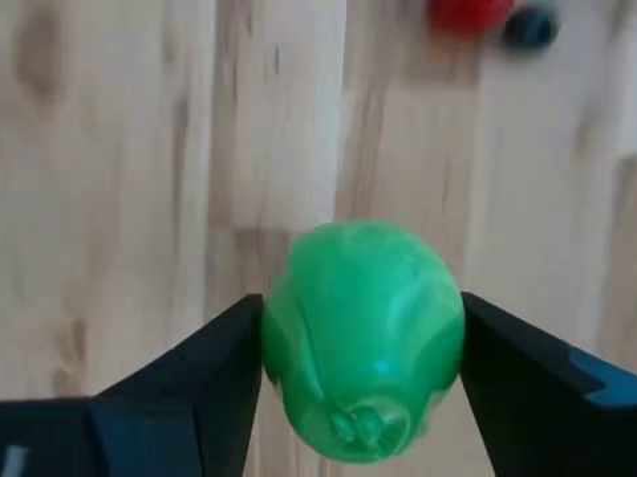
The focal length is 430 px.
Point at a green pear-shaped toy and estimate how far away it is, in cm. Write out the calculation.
Pixel: (362, 323)
Endpoints: (311, 445), (409, 235)
Apparent span = sqrt((409 - 311)^2 + (445 - 235)^2) = 232 px
Real span: about 4.8 cm
Distance = focal length * real span / apparent span = 430 * 4.8 / 232 = 8.9 cm
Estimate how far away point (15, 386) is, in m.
0.160
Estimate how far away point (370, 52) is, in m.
0.139
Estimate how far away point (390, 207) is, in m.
0.142
